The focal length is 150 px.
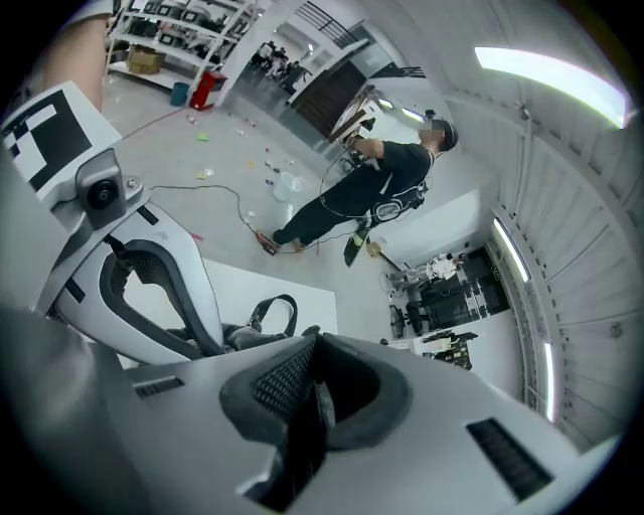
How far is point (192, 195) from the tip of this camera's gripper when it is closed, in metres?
1.50

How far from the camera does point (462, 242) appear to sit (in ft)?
9.54

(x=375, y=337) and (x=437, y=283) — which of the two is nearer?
(x=375, y=337)

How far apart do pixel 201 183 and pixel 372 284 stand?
2.79 meters

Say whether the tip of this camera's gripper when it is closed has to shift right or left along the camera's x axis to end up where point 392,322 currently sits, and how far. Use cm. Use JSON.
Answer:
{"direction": "right", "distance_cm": 140.2}

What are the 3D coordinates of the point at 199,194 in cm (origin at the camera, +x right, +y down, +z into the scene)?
(-102.9, -57.0, 102.7)

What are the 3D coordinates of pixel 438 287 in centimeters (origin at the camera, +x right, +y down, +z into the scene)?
(336.8, 73.6, 370.7)

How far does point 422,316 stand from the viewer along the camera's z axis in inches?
95.08

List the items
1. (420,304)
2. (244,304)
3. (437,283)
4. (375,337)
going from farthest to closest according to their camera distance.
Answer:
(437,283)
(420,304)
(375,337)
(244,304)

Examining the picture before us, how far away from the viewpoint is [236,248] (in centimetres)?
115.1

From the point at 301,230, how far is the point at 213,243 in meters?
0.69

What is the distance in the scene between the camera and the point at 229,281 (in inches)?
12.47

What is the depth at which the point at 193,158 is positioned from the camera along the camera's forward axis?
103.6 centimetres

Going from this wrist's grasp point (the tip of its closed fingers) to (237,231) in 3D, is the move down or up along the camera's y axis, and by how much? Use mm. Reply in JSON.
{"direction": "up", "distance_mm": 310}

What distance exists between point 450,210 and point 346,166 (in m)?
2.88

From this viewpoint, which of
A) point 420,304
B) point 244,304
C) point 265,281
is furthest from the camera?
point 420,304

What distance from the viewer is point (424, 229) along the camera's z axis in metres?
2.67

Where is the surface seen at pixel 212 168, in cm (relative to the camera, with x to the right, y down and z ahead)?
(-106.9, -92.2, 117.6)

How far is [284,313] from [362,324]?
6.289 feet

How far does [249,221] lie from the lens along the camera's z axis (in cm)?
131.4

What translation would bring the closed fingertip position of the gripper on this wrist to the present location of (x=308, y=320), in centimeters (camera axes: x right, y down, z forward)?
(-3.0, 12.1, 32.5)

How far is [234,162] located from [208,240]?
1.05m

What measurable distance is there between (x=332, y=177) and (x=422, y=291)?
398.9 cm

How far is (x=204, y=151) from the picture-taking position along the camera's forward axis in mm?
1145

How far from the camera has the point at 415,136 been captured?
2.75 metres

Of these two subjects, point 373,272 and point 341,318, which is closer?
point 341,318

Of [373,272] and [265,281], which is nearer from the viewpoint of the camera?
[265,281]
